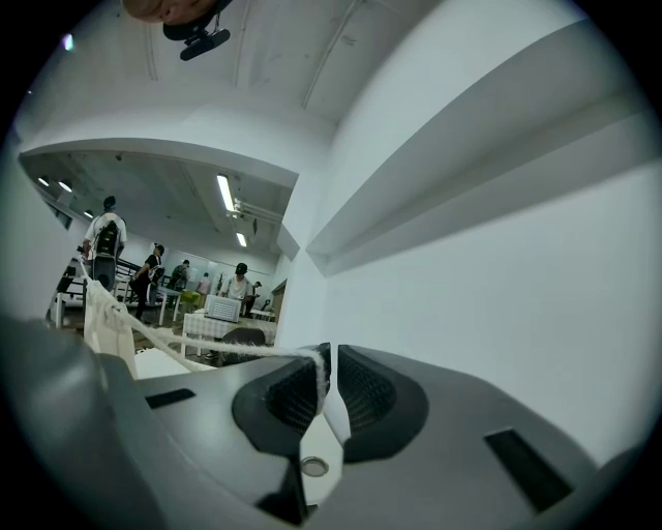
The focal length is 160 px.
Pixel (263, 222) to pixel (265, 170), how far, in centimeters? Approximately 350.6 cm.
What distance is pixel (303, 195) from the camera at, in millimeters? Approximately 1048 mm.
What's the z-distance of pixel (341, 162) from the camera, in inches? It's 29.1 in away.
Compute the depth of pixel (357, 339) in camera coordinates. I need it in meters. It's about 0.527 m away.
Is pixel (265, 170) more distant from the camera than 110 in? No.
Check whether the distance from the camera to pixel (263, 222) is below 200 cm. No.
